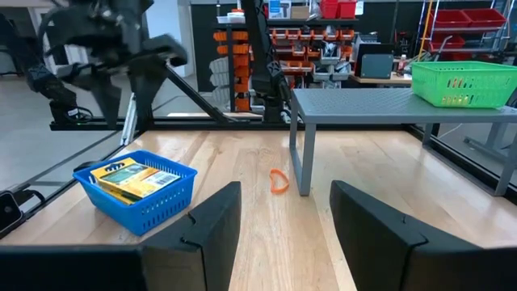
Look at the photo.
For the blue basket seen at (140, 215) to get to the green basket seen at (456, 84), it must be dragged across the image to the right.
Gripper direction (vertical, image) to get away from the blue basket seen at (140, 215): up.
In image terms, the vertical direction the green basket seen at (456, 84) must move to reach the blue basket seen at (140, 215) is down.
